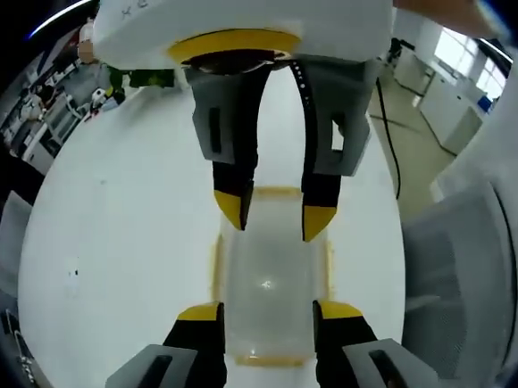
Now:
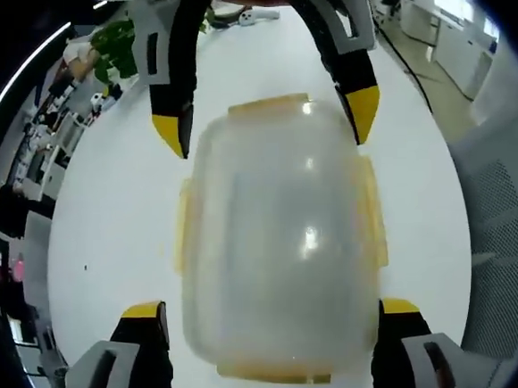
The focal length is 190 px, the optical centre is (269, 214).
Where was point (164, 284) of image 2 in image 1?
[169, 303]
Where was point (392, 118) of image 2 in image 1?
[360, 195]
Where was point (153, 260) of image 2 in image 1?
[158, 282]
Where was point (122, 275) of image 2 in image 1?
[123, 289]
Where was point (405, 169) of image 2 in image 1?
[360, 237]
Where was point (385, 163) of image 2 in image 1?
[346, 233]
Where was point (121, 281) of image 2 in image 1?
[120, 294]
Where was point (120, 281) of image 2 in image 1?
[119, 294]
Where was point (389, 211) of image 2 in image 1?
[343, 268]
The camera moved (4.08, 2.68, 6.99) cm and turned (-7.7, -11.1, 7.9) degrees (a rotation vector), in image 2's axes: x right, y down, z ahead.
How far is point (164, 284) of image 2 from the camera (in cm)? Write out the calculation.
Same point in image 1: (169, 303)
Lens distortion: too large to triangulate
Estimated depth ≈ 18.0 cm
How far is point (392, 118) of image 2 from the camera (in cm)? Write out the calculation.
Same point in image 1: (360, 195)
Lens distortion: too large to triangulate
Estimated depth ≈ 17.3 cm
